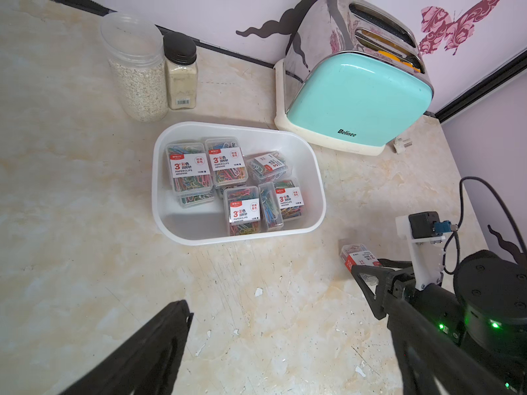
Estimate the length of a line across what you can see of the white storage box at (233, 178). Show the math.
Real size ≈ 24.6 cm
Edges: (151, 188), (318, 169)
Size in the image = √((318 − 151)² + (188 − 169)²) = 168 px
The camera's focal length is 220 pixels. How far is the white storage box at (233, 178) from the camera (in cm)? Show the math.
Depth = focal length × real size / size in the image = 220 × 24.6 / 168 = 32.2 cm
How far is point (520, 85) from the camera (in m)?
0.630
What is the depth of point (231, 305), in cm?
31.0
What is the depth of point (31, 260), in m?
0.247
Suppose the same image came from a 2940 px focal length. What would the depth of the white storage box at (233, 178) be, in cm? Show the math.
Depth = focal length × real size / size in the image = 2940 × 24.6 / 168 = 430.5 cm
